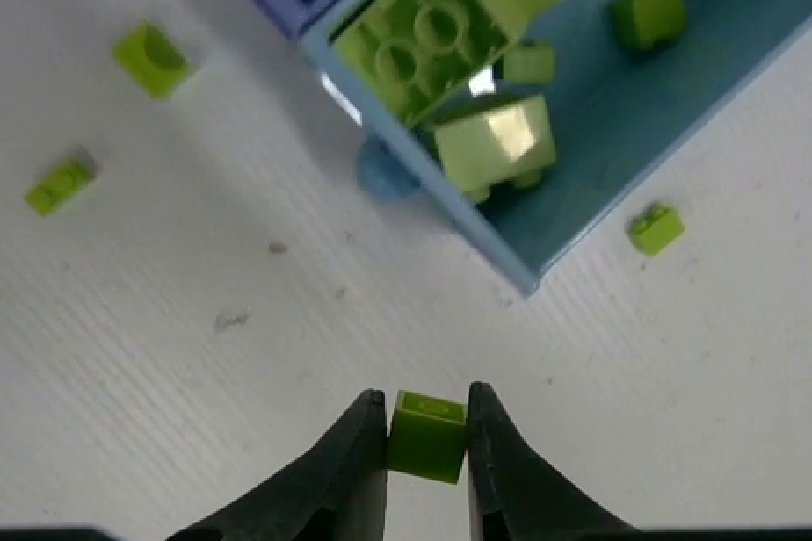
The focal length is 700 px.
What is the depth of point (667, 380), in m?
0.27
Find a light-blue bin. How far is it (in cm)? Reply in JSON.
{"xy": [772, 6], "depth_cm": 17.8}
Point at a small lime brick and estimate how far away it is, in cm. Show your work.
Location: (424, 436)
Edge pixels: (419, 477), (436, 400)
Size in pixels = √((436 − 419)² + (477 − 400)²) = 79 px
Actual size ≈ 1.6 cm
Distance = focal length × actual size ÷ size in pixels = 700 × 1.6 ÷ 79 = 14.2 cm
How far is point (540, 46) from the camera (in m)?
0.21
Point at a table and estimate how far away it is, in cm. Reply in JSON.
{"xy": [807, 464], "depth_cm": 29.4}
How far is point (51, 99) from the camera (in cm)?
19.2
